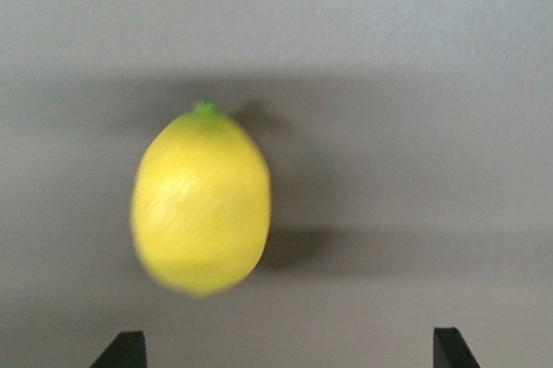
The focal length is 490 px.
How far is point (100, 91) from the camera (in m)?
0.231
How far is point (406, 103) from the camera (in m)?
0.230
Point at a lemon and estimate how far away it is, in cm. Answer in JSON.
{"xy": [200, 194], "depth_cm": 19.3}
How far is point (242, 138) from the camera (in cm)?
21.7
